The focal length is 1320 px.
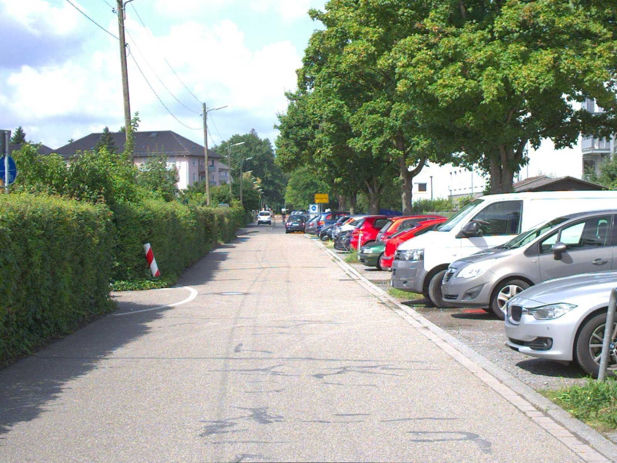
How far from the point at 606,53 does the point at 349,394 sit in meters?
12.4

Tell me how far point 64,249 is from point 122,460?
313 inches

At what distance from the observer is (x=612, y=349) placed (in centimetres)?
1225

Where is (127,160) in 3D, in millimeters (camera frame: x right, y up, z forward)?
(-4184, 1625, 30432)

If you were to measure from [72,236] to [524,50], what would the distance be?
922cm

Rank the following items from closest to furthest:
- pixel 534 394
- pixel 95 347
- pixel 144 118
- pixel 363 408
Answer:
pixel 363 408
pixel 534 394
pixel 95 347
pixel 144 118

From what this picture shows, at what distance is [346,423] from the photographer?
32.3ft

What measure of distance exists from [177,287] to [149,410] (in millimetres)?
17705

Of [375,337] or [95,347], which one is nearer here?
[95,347]

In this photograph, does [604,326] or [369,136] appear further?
[369,136]

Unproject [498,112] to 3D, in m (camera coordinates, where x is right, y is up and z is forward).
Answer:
(3.35, 2.07, 23.28)

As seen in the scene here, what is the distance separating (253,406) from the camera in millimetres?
10659

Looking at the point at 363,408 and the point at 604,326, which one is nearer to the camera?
the point at 363,408

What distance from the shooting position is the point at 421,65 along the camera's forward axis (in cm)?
2280

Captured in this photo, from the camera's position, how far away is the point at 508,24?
22397 millimetres

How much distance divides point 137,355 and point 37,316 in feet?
5.93

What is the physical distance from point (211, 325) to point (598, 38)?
412 inches

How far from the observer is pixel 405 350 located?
15.2m

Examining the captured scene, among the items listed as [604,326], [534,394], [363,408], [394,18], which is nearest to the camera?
[363,408]

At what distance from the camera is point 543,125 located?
2378cm

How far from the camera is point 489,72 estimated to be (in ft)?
73.0

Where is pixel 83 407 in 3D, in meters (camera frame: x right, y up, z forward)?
(-1.79, -1.39, 10.54)

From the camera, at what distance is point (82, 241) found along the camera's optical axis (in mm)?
17464
